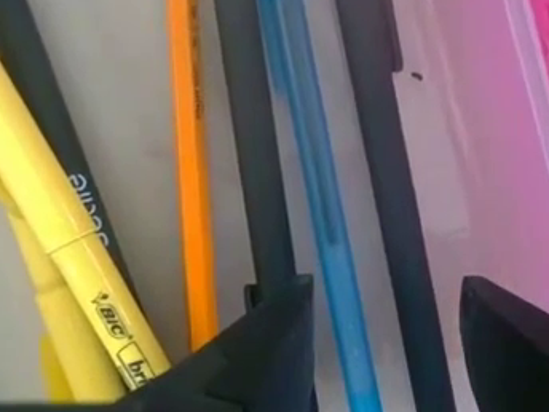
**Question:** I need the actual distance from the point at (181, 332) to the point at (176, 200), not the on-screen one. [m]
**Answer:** 0.032

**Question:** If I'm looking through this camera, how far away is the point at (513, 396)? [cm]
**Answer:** 7.7

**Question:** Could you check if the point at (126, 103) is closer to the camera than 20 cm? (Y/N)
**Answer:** Y

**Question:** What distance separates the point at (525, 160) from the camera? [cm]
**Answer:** 12.8

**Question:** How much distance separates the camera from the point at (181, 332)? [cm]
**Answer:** 12.8

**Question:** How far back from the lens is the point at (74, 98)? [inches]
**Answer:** 5.2

